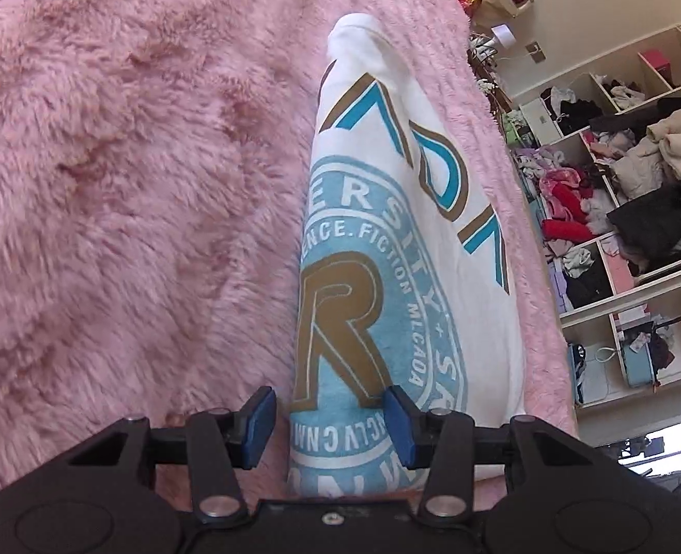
viewer distance to the spot at pixel [547, 65] - 2.083 m.
the spot at pixel [23, 125] depth estimate - 0.091 m.
range to the spot at pixel [95, 278] - 0.114 m.
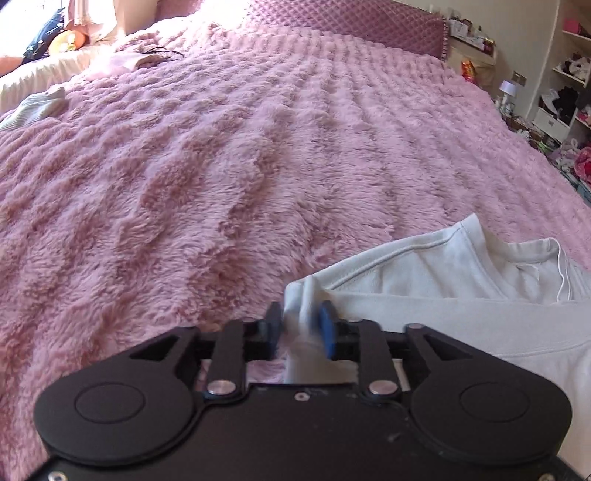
viewer distance to the spot at pixel [314, 79] - 0.642 m.
the spot at pixel [205, 393] depth estimate - 0.056 m.
range to the spot at pixel [328, 162] - 0.295 m.
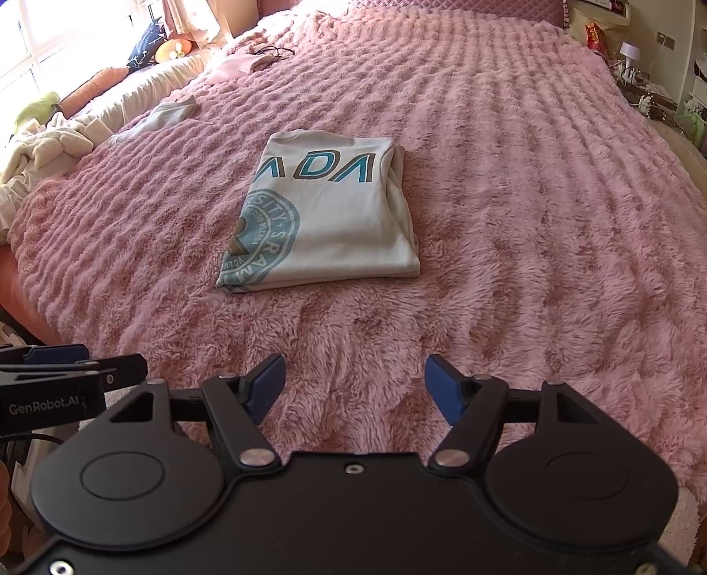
viewer distance to the spot at pixel [161, 82] - 1.072 m.
the spot at pixel [416, 89] depth estimate - 0.717 m.
range to the spot at pixel [574, 350] - 0.277 m.
